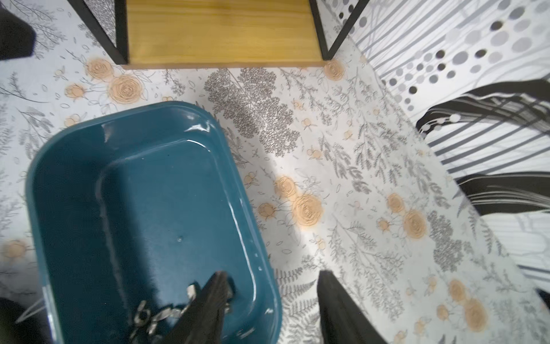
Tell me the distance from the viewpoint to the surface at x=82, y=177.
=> It's roughly 202 mm from the lens.
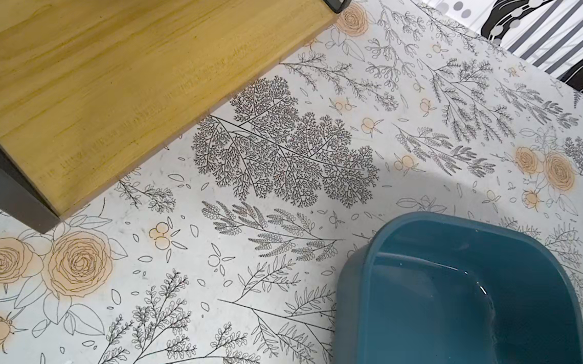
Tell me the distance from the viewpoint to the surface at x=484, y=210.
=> It's roughly 321 mm from the lens.
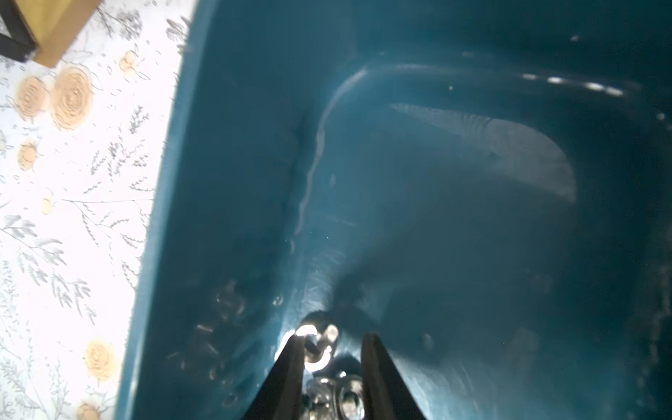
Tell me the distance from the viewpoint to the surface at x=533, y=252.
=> It's roughly 95 mm from the lens.
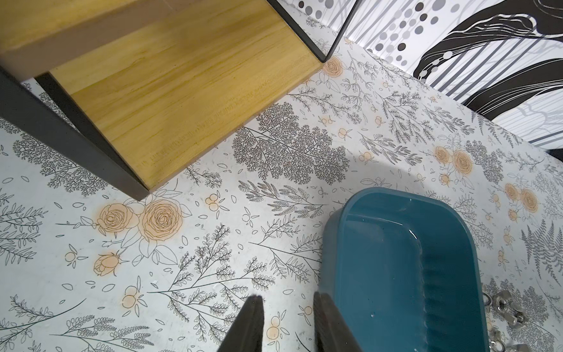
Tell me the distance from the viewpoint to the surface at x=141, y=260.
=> It's roughly 207 mm from the lens.
